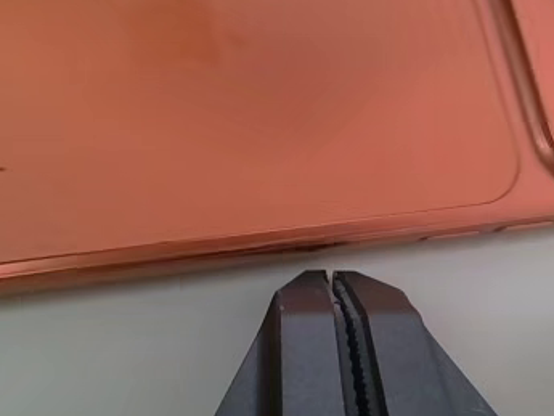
Does the surface at [371, 283] appear deeper in the image than the surface at [472, 169]?
A: No
B: Yes
=> A
What depth does the camera see the surface at [0, 346] at?
A: 8.9 centimeters
B: 1.0 centimeters
C: 2.1 centimeters
D: 4.4 centimeters
=> A
Work out how far the surface at [2, 259] is from the camera's viewpoint.
A: 8.7 centimeters
B: 4.4 centimeters
=> A
